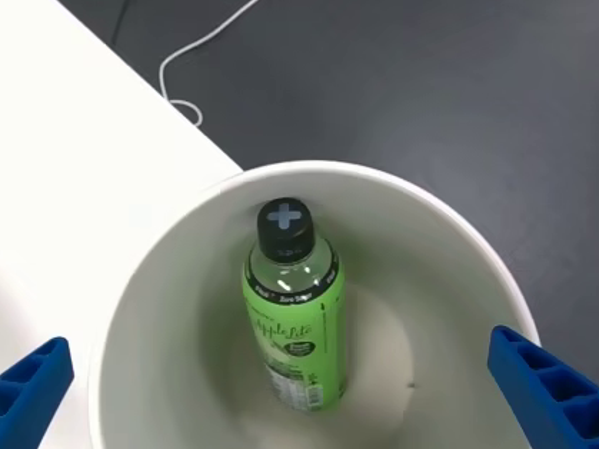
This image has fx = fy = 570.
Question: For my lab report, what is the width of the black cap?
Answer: 0.030 meters

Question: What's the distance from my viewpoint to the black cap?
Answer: 0.298 meters

